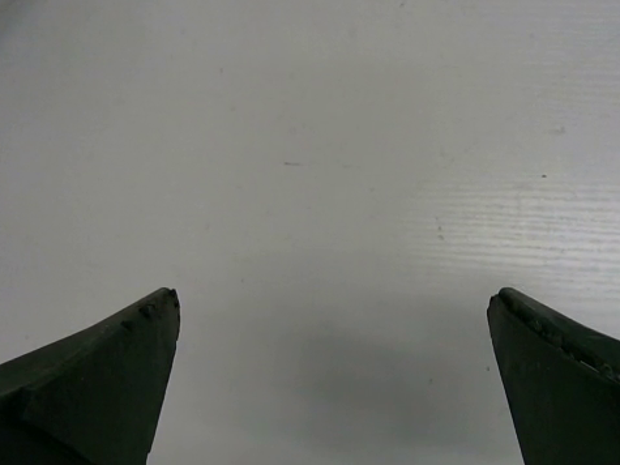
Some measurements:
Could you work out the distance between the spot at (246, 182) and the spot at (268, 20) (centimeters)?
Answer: roughly 10.3 cm
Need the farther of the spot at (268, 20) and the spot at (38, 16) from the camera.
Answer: the spot at (38, 16)
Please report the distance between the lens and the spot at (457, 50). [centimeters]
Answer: roughly 28.0 cm
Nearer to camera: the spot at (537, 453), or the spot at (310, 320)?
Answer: the spot at (537, 453)
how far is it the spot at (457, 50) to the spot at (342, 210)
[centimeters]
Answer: roughly 11.1 cm
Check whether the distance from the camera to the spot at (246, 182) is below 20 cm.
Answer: no
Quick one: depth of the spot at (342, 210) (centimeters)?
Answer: roughly 29.5 cm
